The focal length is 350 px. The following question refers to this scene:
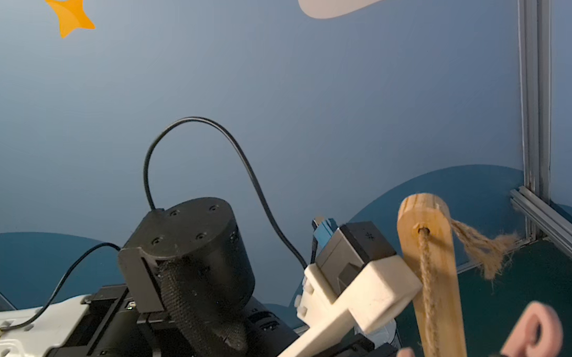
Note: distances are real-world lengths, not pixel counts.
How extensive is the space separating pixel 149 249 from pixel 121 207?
448 mm

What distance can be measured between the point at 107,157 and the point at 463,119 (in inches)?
23.05

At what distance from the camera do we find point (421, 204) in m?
0.166

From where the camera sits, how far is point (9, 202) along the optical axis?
60.8 cm

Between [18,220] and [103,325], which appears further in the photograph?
[18,220]

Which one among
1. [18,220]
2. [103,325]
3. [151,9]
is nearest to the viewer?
[103,325]

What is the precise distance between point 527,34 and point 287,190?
45.3cm

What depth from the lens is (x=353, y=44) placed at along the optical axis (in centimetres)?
52.5

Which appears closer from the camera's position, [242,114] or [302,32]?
[302,32]

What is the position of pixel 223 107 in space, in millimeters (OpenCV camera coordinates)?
(-90, -101, 557)

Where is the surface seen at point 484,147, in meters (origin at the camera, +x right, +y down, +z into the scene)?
(0.367, -0.053, 0.605)

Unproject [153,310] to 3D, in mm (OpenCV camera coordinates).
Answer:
(-81, 77, 233)

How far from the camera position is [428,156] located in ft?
1.985

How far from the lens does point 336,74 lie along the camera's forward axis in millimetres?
542

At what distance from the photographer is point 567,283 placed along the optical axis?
22.03 inches

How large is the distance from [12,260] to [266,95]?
1.638ft

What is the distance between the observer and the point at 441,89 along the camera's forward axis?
0.557 metres

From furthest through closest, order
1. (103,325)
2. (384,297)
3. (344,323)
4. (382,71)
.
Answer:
(382,71) > (103,325) > (344,323) > (384,297)

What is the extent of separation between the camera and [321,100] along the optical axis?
1.828ft

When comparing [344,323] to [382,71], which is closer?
[344,323]

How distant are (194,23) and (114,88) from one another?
147 mm

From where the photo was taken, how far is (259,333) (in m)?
0.226

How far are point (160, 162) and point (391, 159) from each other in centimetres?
38.3
